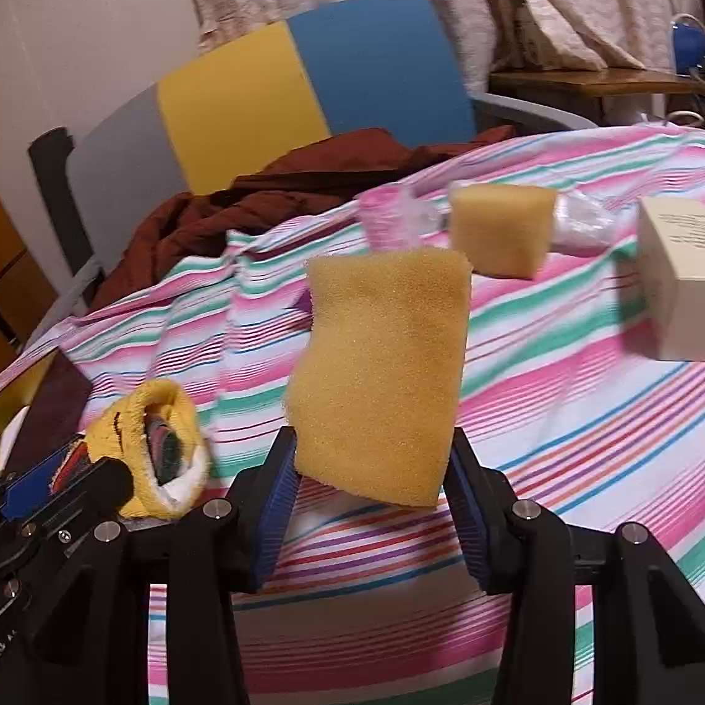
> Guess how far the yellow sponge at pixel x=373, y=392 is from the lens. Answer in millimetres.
Its depth is about 107 mm.
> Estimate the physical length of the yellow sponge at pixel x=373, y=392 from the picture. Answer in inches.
About 2.8 in.
